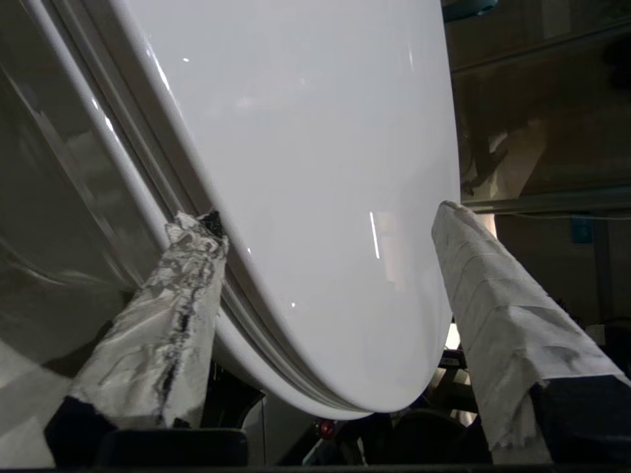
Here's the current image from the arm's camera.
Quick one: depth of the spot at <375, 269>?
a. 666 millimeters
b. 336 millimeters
b
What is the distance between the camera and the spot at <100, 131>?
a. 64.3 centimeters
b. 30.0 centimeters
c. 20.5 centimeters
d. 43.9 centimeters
c
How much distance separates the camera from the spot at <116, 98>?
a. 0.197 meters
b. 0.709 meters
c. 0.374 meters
a
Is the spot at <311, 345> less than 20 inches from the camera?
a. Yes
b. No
a
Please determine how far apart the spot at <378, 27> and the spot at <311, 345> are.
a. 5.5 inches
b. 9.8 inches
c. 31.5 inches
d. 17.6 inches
b
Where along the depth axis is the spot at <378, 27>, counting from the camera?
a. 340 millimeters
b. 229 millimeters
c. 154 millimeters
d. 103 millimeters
a
